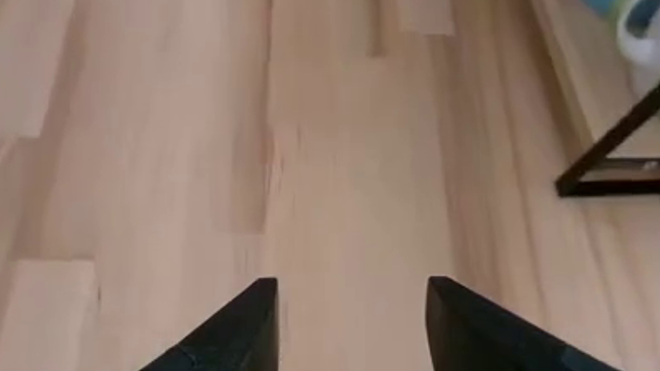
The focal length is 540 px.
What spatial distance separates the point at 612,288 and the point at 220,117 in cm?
26.2

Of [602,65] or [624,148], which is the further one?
[602,65]

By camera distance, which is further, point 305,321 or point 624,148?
point 624,148

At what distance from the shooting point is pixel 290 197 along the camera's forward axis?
0.327 meters

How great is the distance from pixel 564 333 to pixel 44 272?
291 millimetres

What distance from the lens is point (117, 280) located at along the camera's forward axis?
0.944 feet

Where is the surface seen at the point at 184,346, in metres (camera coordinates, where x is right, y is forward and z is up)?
(-0.020, 0.073, -0.022)

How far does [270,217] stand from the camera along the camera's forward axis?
0.318 meters

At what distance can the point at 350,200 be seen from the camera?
0.331m

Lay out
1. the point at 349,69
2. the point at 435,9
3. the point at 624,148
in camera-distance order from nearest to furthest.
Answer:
the point at 624,148
the point at 349,69
the point at 435,9

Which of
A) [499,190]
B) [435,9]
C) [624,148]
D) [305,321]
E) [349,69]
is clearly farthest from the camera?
[435,9]

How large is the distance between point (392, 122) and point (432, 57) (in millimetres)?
67

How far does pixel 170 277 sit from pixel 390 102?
0.184 metres

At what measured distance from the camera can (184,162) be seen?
0.328m

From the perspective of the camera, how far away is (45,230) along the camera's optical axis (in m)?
0.296

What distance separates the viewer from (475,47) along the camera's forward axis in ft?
1.329

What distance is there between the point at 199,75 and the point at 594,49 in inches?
10.12

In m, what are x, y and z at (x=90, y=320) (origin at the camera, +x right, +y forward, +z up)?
(-0.126, 0.276, -0.071)

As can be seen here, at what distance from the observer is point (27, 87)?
338 millimetres

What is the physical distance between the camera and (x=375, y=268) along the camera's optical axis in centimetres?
31.1

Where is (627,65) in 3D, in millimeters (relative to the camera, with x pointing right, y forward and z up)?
(189, 353, 76)

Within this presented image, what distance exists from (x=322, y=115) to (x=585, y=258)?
186 mm

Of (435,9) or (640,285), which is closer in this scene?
(640,285)
